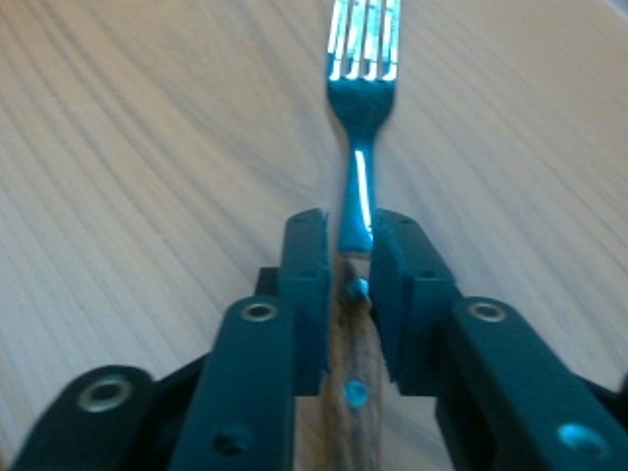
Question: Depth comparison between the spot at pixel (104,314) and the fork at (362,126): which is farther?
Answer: The fork at (362,126).

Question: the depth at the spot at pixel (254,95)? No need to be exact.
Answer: 14 centimeters.

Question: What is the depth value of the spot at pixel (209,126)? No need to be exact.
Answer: 14 centimeters.

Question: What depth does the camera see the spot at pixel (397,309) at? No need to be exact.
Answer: 8 centimeters.

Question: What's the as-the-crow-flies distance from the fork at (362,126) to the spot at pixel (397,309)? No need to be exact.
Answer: 8 centimeters.

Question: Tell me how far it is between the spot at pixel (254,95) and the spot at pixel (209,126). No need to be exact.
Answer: 2 centimeters.

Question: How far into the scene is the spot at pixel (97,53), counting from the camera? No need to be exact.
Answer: 15 centimeters.

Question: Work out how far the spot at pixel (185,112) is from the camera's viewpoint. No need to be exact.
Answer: 14 centimeters.

